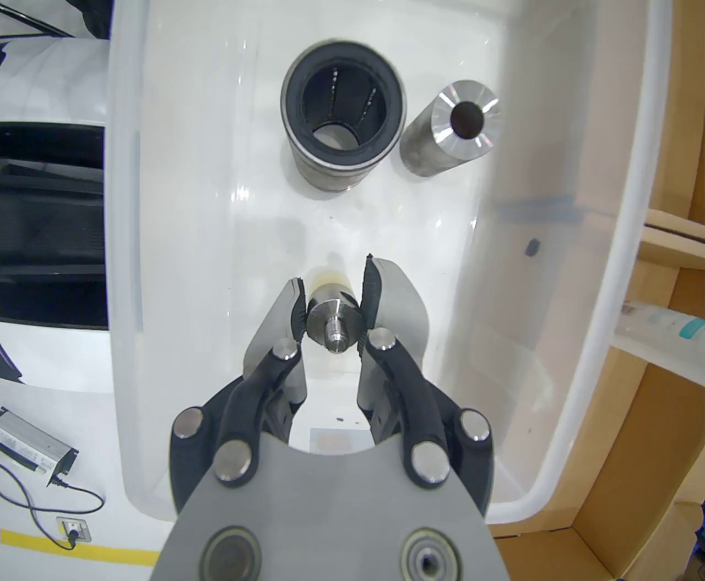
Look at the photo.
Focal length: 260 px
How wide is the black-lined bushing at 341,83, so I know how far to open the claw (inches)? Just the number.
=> 2.0
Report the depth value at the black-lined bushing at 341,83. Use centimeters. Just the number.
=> 11.7
